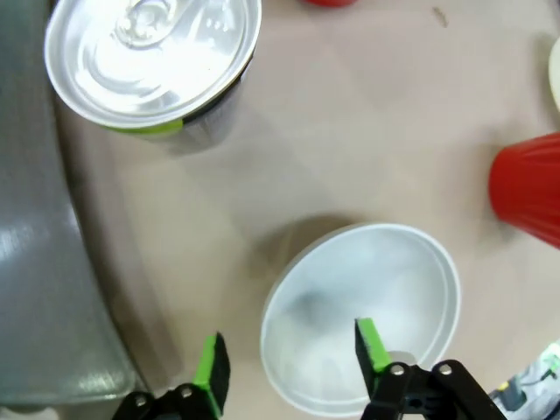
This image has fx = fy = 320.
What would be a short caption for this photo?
Gripper reaching for a white bowl
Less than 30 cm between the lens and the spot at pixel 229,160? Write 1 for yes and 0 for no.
1
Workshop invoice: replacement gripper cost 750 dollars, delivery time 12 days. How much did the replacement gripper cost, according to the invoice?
750 dollars
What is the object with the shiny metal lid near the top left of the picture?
A can with a pull tab
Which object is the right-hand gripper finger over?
The white bowl
